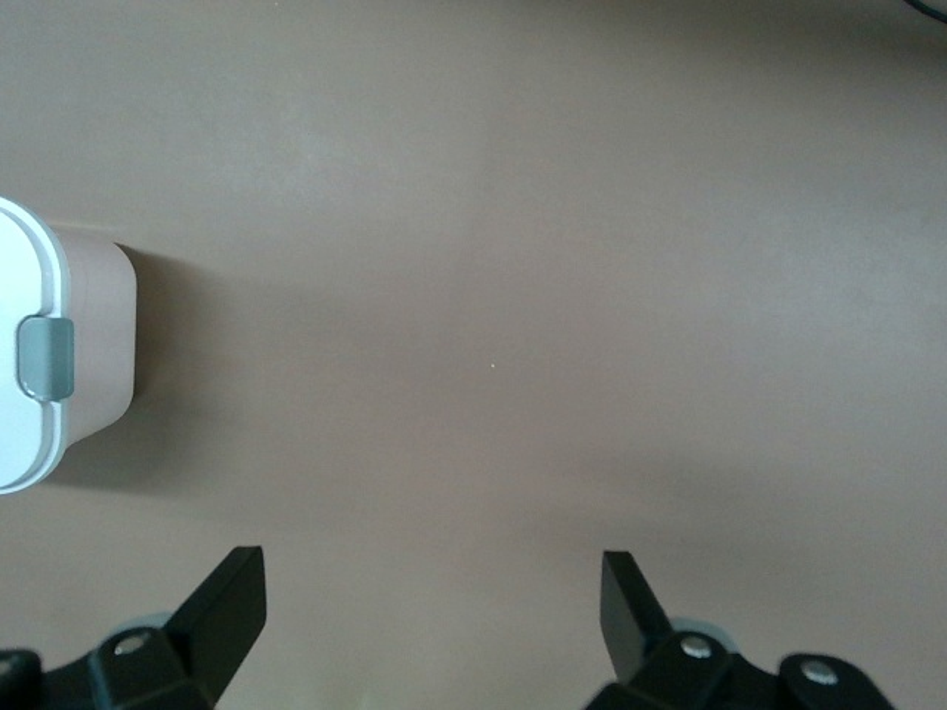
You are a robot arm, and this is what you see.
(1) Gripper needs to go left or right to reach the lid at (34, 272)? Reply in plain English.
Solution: The side of the gripper that the lid at (34, 272) is on is the left.
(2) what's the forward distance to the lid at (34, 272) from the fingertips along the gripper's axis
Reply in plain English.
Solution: Looking down the gripper's axis, the fingertips are behind the lid at (34, 272) by 0.245 metres.
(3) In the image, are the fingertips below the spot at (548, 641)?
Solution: No.
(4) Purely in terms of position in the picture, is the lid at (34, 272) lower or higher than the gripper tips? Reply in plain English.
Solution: The lid at (34, 272) is higher in the picture.
